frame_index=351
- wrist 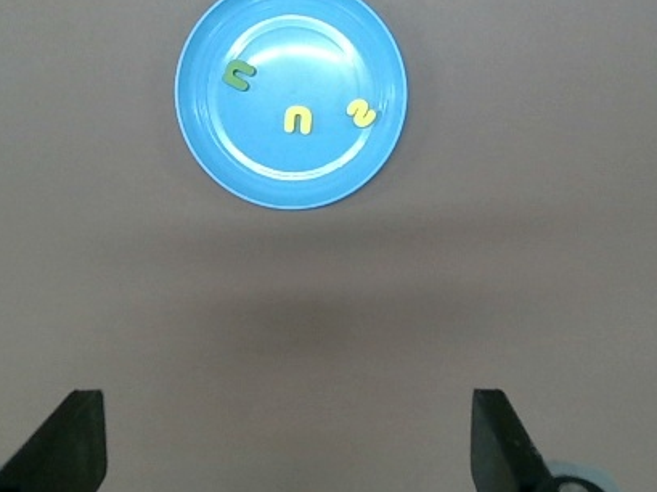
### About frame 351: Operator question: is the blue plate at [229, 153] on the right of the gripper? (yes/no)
No.

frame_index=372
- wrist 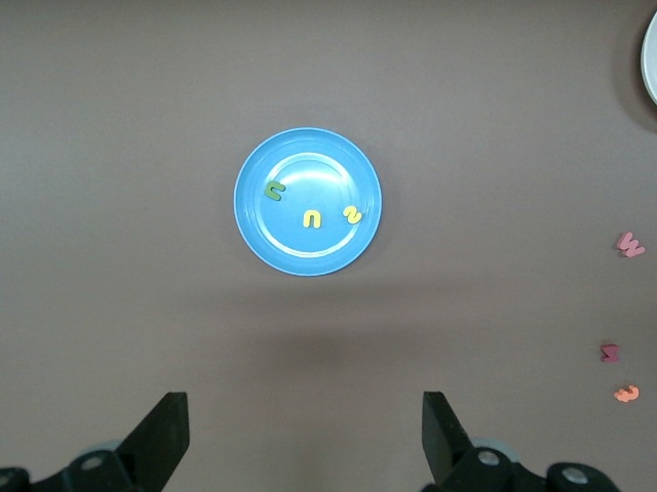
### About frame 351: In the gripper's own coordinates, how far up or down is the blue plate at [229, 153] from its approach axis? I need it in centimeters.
Nudge it 4.1 centimeters up.

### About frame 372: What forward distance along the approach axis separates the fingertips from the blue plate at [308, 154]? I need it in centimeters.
Roughly 39.2 centimeters ahead of the tips.

